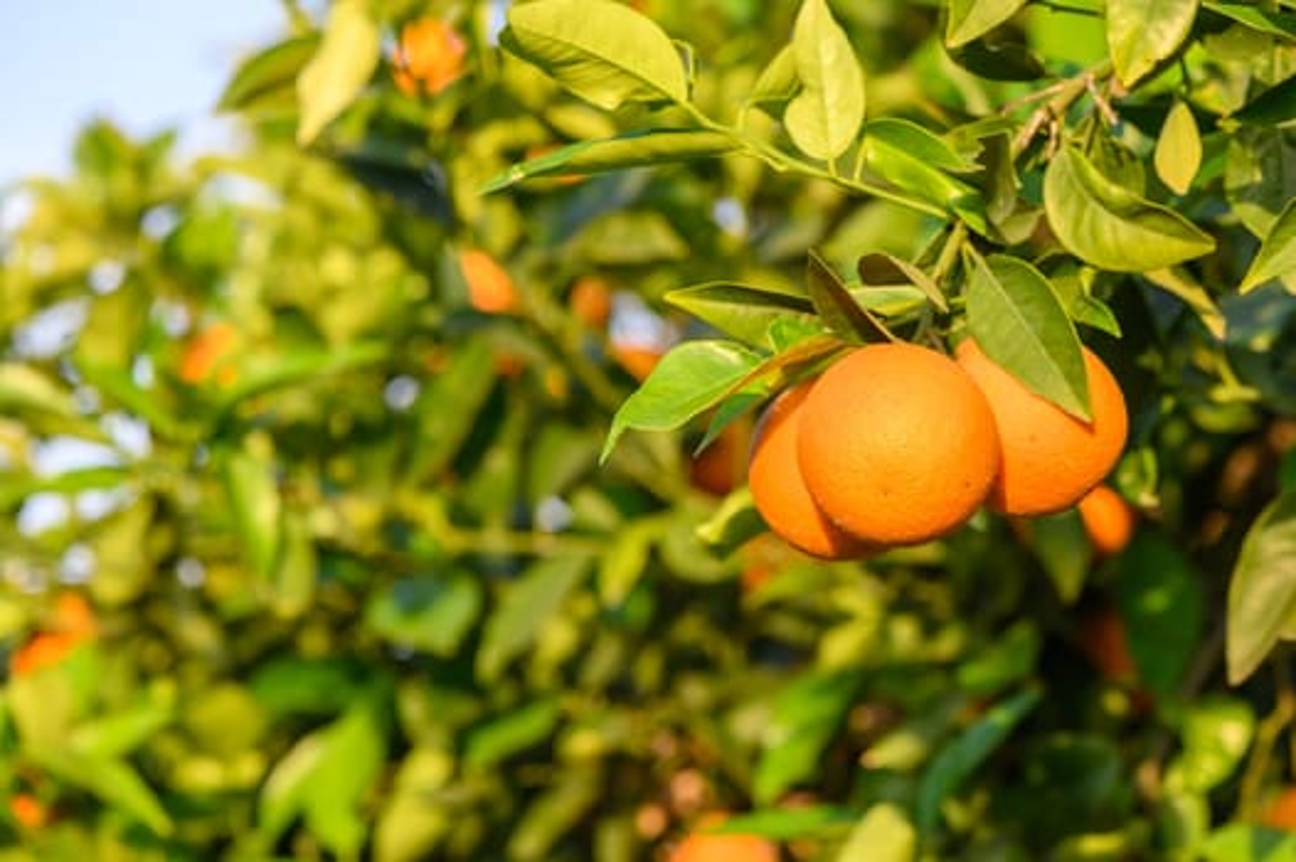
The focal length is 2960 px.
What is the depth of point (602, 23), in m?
1.101
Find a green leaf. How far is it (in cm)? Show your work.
Position in the image: (617, 153)
Edge pixels: (484, 185), (733, 139)
Size in pixels = √((733 - 484)² + (185 - 139)²) = 253 px
Real size ≈ 9.4 cm
Distance from the camera = focal length · real size / size in pixels = 2960 · 9.4 / 253 = 110.0 cm
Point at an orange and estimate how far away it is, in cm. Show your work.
Position in the image: (898, 444)
Edge pixels: (843, 358), (949, 530)
Size in pixels = √((949 - 843)² + (530 - 358)²) = 202 px
Real size ≈ 7.0 cm
Distance from the camera = focal length · real size / size in pixels = 2960 · 7.0 / 202 = 102.6 cm
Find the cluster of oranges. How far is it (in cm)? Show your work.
Position in the image: (925, 447)
Edge pixels: (747, 476), (1127, 422)
Size in pixels = √((1127 - 747)² + (476 - 422)²) = 384 px
Real size ≈ 13.4 cm
Distance from the camera = focal length · real size / size in pixels = 2960 · 13.4 / 384 = 103.3 cm
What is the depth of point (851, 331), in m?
1.065
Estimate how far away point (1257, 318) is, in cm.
132.1
